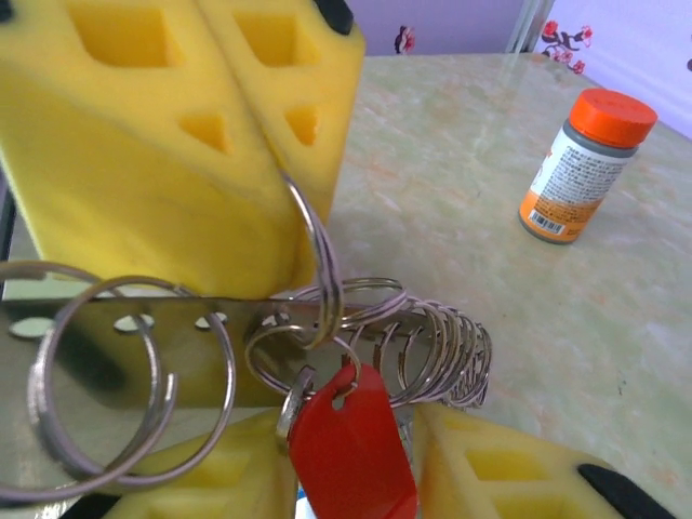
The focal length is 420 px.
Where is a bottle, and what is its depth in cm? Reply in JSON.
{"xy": [603, 130], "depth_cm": 27.5}
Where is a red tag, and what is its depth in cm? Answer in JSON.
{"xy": [347, 453], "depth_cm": 7.7}
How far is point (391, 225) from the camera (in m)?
0.33
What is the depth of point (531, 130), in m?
0.48
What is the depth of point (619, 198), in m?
0.41
